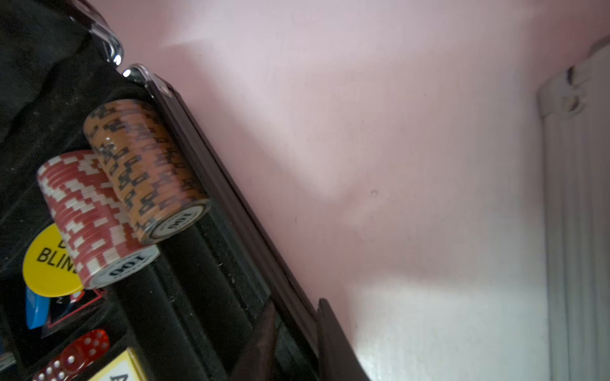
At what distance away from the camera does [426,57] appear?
11.9cm

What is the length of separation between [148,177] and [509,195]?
7.22 inches

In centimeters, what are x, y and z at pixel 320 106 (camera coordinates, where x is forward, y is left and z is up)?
(13.1, -1.5, 4.8)

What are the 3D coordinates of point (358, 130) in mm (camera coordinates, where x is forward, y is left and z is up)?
(126, -37, 33)

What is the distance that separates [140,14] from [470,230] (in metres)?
0.266

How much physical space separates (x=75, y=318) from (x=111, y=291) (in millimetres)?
35

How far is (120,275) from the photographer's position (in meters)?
0.122

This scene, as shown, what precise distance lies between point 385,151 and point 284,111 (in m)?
0.065

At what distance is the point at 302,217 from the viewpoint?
0.132 meters

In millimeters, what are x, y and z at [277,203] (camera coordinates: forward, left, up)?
(135, 11, -8)

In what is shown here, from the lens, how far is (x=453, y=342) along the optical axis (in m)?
0.110

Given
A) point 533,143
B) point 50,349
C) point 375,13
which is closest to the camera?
point 533,143

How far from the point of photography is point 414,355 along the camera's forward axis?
0.377 ft

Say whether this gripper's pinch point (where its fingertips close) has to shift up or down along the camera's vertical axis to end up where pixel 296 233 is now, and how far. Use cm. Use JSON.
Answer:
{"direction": "up", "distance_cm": 2.6}

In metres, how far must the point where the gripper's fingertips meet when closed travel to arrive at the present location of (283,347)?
0.020

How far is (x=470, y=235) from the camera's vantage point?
11.1cm

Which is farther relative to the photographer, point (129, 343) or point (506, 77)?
point (129, 343)

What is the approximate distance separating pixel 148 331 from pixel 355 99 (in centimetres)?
19.0

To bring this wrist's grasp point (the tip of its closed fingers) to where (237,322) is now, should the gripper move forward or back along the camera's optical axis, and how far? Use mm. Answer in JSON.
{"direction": "forward", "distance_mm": 37}

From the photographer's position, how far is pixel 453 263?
0.112 meters

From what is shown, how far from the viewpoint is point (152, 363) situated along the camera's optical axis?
0.444 feet

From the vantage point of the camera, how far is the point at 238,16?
0.482 ft

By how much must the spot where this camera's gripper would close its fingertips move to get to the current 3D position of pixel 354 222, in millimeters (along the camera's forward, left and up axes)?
(30, -34, 33)

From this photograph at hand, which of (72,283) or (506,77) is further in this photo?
(72,283)

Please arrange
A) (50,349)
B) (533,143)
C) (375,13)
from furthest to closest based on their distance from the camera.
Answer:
1. (50,349)
2. (375,13)
3. (533,143)

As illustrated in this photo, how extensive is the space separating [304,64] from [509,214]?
0.444ft
